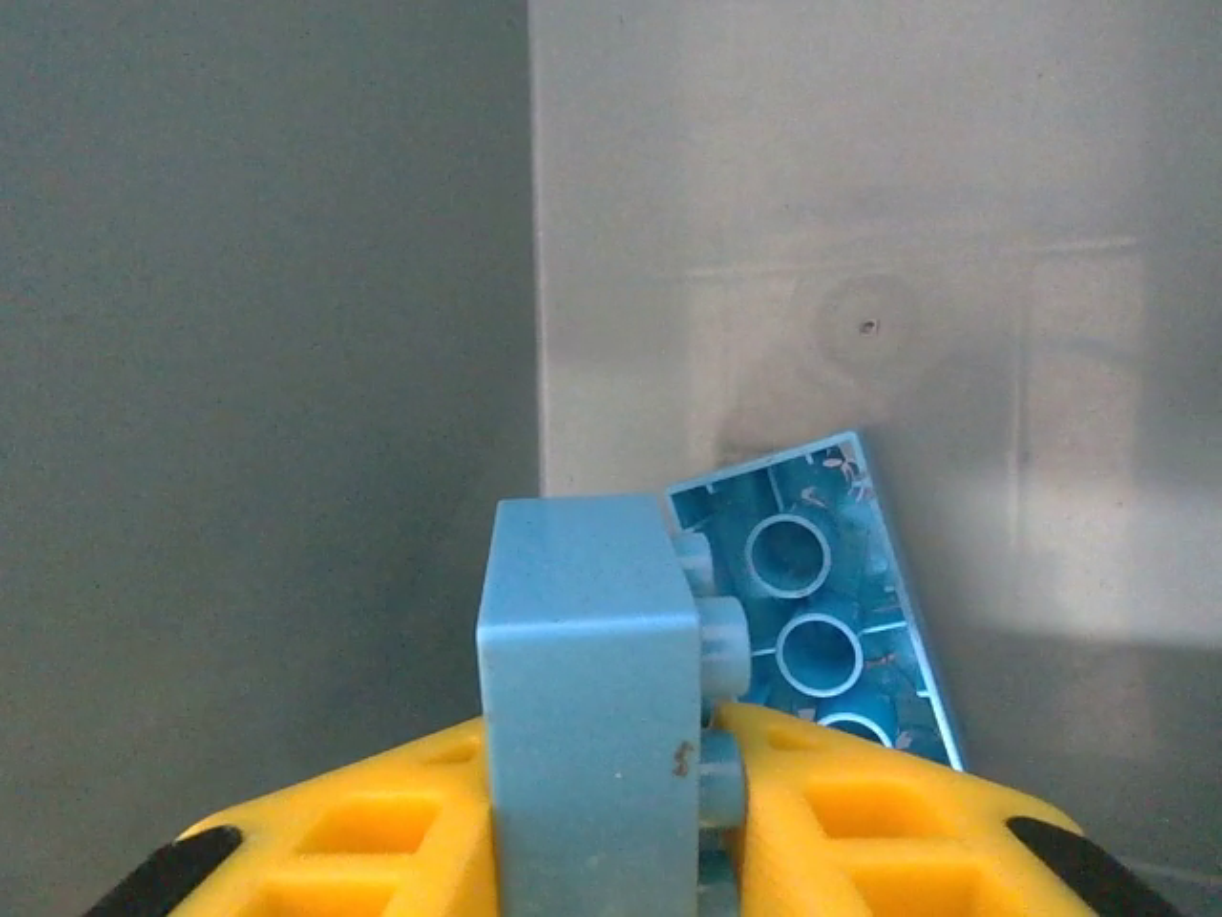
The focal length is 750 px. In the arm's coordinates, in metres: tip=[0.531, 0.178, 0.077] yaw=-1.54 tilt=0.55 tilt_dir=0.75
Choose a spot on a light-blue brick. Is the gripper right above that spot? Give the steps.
Light-blue brick: pixel (581, 671)
Going straight down, the gripper lands at: (622, 741)
Gap right in the image ~ 0.008 m, after correcting for the viewing angle (in raw pixels, the point is left of the landing spot)
Gap up in the image ~ 0.019 m
Image right, in the arm's axes = (cos(yaw), sin(yaw)) = (cos(-1.54), sin(-1.54)) = (0.031, -1.000)
Image up, in the arm's axes = (-sin(yaw), cos(yaw)) = (1.000, 0.031)
Move = gap right * image right + gap up * image up = 0.008 * (0.031, -1.000) + 0.019 * (1.000, 0.031) = (0.019, -0.007) m
Goal = tip + move = (0.531, 0.178) + (0.019, -0.007) = (0.550, 0.171) m
Length of the move = sqrt(0.019**2 + (-0.007)**2) = 0.02025 m
Lined up (within 0.02 m)? 0.02025 >= 0.02, so no
